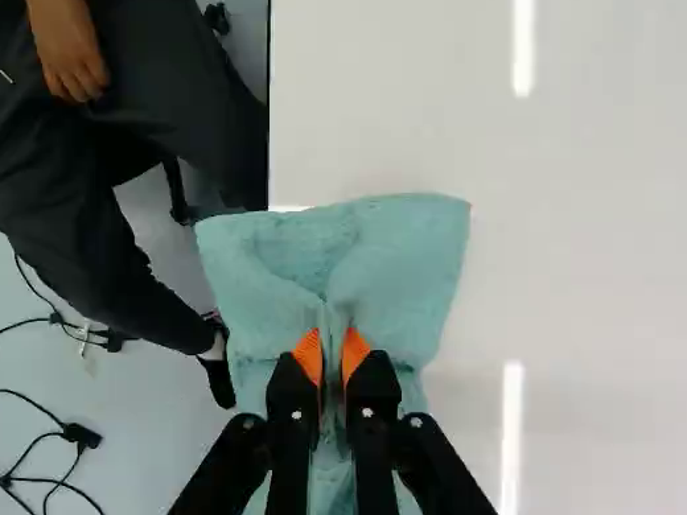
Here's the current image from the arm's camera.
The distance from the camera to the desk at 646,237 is 21.2 cm.
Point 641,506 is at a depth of 19.5 cm.
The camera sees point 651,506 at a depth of 19.5 cm.
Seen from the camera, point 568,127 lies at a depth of 22.0 cm.
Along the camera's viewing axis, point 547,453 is 20.0 cm out.
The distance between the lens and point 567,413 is 20.2 cm.
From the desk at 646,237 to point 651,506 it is 17.8 cm.
